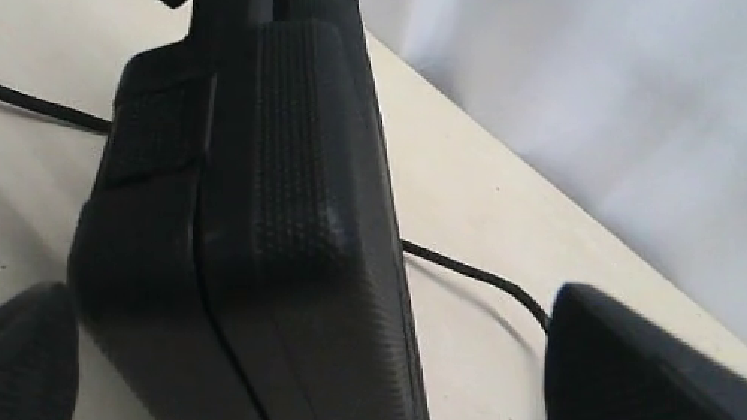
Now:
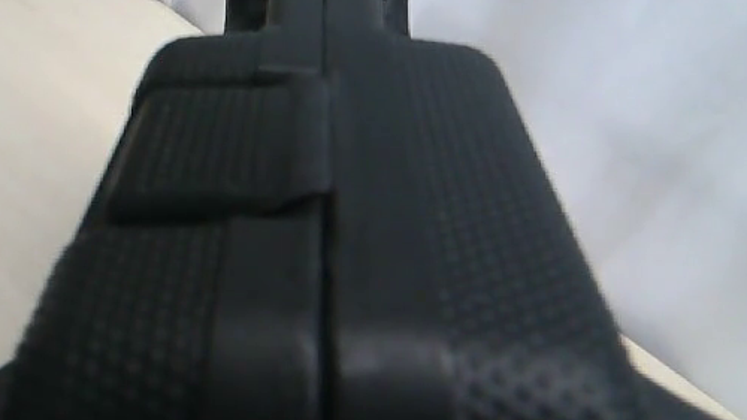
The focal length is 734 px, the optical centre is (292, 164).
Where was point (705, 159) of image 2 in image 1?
[715, 96]
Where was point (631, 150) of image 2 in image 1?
[650, 85]
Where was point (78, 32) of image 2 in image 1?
out of view
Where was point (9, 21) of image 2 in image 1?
out of view
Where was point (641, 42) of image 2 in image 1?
out of view
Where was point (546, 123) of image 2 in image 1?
[576, 57]
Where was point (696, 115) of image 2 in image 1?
[711, 57]
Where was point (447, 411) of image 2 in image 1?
on the gripper
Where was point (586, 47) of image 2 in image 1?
out of view
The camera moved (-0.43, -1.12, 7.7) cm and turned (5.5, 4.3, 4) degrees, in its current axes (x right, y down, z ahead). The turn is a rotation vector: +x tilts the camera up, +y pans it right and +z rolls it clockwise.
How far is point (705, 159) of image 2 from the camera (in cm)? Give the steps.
In image 1: (715, 96)
Lens distortion: small
Without the rotation = (715, 96) rotated by (-5.5, -4.3, -4) degrees = (639, 142)
Parallax in x = 639 - 705 = -66 px
Pixels from centre = 639 - 292 = 347 px
Depth = (focal length × move right - pixels from centre × move ahead) / parallax = (734 × (-0.43) - 347 × 7.7) / (-66) = (-315.62 - 2671.9) / (-66) = -2987.52 / (-66) = 45.3 cm
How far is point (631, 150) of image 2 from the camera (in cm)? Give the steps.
In image 1: (650, 85)
Lens distortion: small
Without the rotation = (650, 85) rotated by (-5.5, -4.3, -4) degrees = (578, 135)
Parallax in x = 578 - 631 = -53 px
Pixels from centre = 578 - 292 = 286 px
Depth = (focal length × move right - pixels from centre × move ahead) / parallax = (734 × (-0.43) - 286 × 7.7) / (-53) = (-315.62 - 2202.2) / (-53) = -2517.82 / (-53) = 47.5 cm
